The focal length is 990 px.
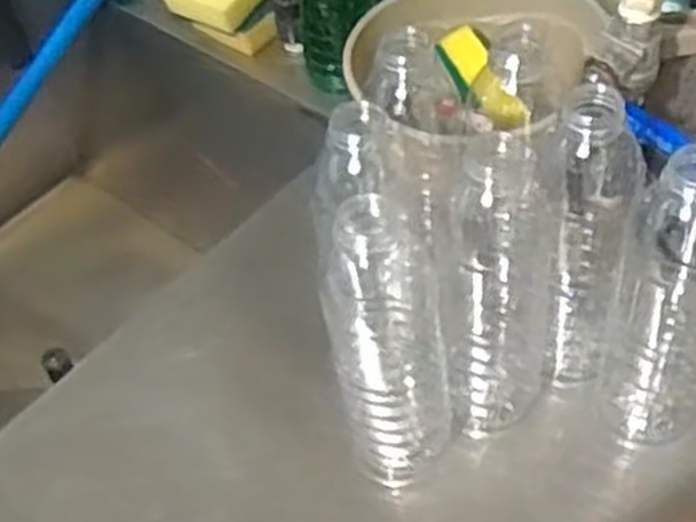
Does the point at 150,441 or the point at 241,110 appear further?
the point at 241,110

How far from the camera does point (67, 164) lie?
1.196 m

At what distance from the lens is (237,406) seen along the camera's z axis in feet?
2.034

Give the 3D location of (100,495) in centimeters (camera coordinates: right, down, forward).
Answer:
(-14.5, 13.8, 58.3)

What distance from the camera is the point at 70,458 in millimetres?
600

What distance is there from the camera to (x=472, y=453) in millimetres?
599

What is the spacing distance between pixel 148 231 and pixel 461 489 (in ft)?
2.399

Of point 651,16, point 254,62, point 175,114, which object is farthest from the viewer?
point 175,114

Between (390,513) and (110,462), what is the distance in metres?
0.171

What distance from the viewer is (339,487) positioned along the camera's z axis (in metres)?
0.593

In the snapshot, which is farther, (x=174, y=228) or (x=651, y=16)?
(x=174, y=228)

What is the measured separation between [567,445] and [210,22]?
46.3 centimetres

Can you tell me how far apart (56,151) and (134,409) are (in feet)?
2.077

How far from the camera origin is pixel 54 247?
1193mm

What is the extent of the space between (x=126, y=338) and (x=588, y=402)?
0.303 metres

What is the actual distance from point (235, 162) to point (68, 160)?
7.93 inches

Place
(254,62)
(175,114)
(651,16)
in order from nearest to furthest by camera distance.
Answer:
(651,16), (254,62), (175,114)

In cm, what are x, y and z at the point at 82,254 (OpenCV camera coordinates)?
(-32.2, -0.8, 120.4)

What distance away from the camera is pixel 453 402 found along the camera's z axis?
1.944ft

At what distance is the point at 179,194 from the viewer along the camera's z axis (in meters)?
1.213

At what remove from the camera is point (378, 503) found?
1.942ft

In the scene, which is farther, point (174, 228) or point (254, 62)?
point (174, 228)

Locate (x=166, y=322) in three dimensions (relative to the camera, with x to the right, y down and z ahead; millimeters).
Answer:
(-122, 41, 665)
